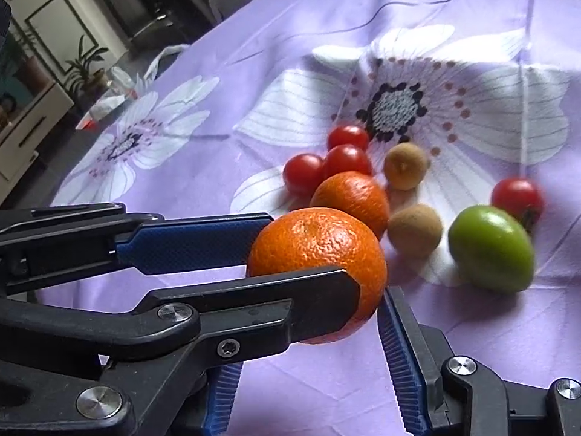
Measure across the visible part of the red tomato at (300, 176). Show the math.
Actual span ≈ 2.8 cm
Edge pixels: (289, 191), (317, 155)
Span in the image = √((317 - 289)² + (191 - 155)²) = 46 px
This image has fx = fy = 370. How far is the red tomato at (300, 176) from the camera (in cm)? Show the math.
Distance from the camera = focal length × actual span / span in the image = 370 × 2.8 / 46 = 22.5 cm
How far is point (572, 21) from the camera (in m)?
0.258
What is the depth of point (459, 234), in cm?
15.5
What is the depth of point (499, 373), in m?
0.121
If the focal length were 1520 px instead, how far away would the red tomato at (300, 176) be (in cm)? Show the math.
Distance from the camera = focal length × actual span / span in the image = 1520 × 2.8 / 46 = 92.5 cm
